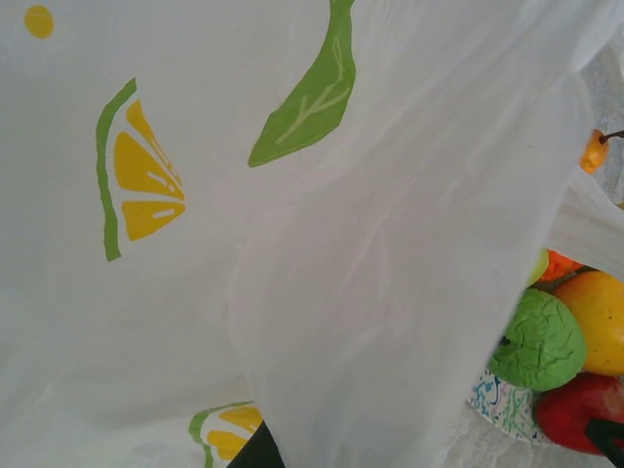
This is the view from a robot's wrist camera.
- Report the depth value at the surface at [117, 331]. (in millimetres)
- 227 mm.
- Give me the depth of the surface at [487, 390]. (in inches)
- 11.7 in.
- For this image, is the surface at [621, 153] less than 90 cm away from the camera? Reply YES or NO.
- YES.
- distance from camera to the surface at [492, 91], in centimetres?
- 33.8 cm.
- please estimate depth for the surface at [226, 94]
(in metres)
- 0.283 m.
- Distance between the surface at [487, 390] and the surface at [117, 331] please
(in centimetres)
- 27.2 cm.
